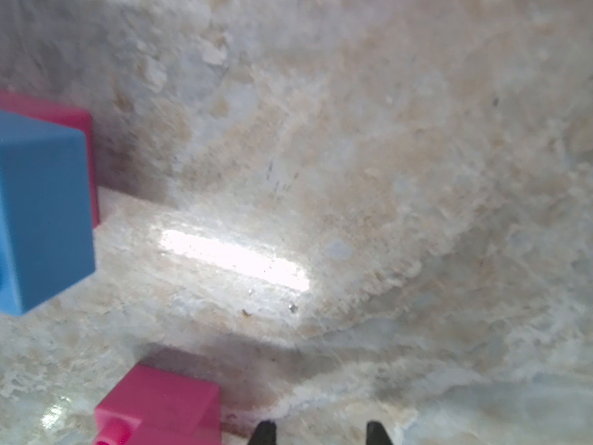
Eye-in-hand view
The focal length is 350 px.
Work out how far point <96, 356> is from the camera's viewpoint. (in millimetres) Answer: 128 millimetres
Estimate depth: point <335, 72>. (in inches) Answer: 3 inches
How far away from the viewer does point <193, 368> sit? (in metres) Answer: 0.12 metres
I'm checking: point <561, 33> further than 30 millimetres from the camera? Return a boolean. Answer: true
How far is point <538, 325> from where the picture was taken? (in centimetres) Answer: 8 centimetres
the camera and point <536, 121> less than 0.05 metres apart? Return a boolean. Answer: false
